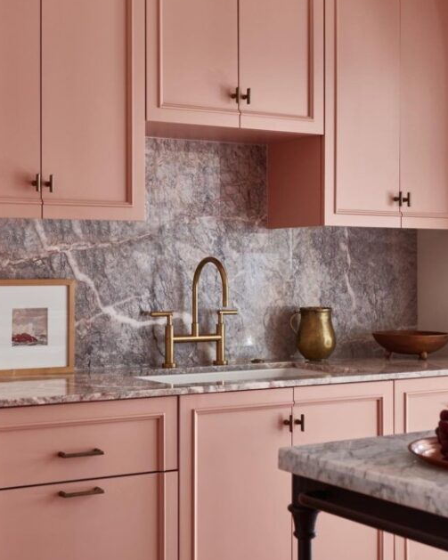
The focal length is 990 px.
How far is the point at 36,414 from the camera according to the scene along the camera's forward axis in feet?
8.77

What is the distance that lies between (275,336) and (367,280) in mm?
503

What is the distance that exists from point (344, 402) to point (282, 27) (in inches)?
51.5

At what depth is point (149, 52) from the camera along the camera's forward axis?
3155 millimetres

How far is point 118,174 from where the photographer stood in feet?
10.2

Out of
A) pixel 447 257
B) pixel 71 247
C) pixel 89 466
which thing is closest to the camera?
pixel 89 466

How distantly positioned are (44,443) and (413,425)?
132 centimetres

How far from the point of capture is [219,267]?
353 centimetres

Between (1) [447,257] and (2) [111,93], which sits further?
(1) [447,257]

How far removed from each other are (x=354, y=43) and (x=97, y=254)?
1.20 metres

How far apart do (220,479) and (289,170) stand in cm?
125

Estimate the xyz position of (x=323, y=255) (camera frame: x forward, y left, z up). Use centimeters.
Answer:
(394, -40, 10)

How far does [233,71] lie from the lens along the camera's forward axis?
332 cm

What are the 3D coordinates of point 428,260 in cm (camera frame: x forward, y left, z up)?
(414, -86, 8)

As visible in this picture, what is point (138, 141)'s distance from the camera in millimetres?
3137

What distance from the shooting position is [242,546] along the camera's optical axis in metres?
3.03

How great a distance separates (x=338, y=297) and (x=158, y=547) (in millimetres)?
1453

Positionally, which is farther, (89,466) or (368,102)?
(368,102)

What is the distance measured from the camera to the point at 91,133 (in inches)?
121

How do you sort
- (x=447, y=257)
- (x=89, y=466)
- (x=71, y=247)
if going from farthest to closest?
(x=447, y=257) > (x=71, y=247) > (x=89, y=466)

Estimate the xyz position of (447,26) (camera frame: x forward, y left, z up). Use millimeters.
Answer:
(3793, -863, 980)

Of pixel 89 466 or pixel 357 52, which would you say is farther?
pixel 357 52

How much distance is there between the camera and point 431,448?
1911 mm
